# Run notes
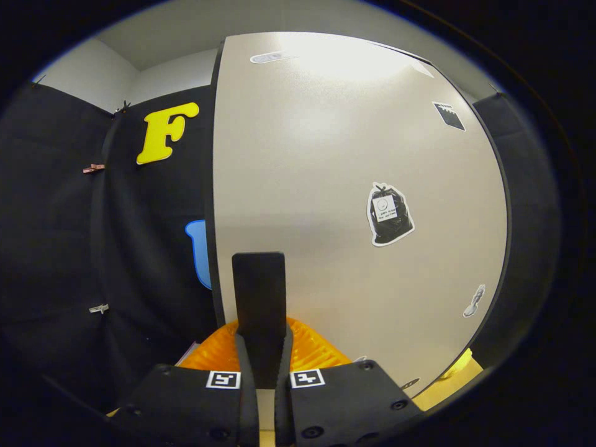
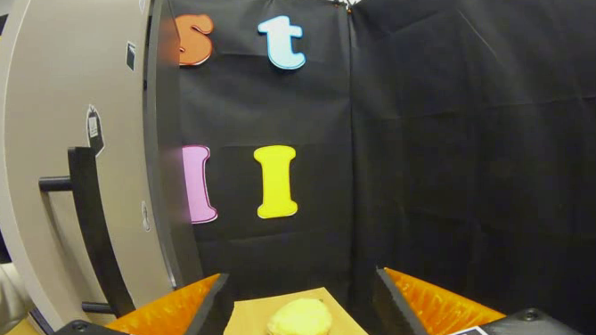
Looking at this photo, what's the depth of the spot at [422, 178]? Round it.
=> Approximately 22 inches.
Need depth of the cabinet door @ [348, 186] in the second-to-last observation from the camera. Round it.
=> Approximately 6 inches.
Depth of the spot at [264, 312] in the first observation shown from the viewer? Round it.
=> Approximately 4 inches.
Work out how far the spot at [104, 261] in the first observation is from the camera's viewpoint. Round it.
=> Approximately 19 inches.
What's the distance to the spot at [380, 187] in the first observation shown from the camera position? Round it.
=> Approximately 6 inches.
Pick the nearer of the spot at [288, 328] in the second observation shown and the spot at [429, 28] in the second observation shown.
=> The spot at [288, 328] in the second observation shown.
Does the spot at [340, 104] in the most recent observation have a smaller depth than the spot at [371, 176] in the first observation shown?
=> No.
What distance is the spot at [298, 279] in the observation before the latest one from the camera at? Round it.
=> Approximately 6 inches.
